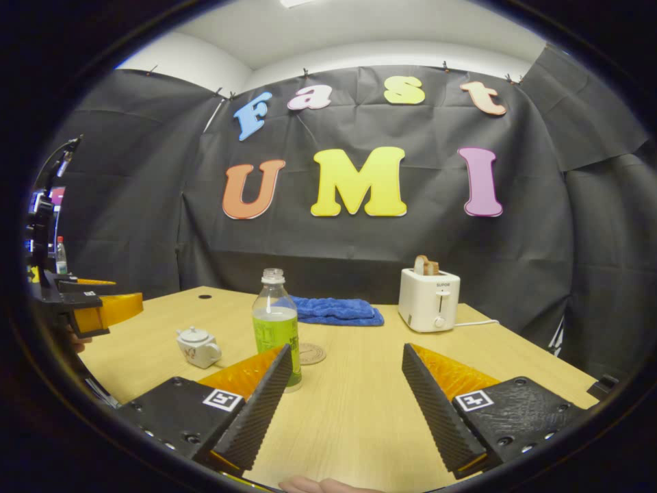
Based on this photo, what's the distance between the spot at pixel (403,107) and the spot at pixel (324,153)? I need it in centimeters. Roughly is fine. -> 47cm
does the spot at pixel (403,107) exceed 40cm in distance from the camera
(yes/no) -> Yes
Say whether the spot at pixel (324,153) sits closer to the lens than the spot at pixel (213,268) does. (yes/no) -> Yes
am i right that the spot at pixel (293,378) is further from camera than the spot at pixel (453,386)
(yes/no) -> Yes
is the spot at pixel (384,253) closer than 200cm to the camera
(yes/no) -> Yes
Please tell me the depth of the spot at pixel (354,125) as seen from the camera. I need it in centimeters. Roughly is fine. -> 84cm
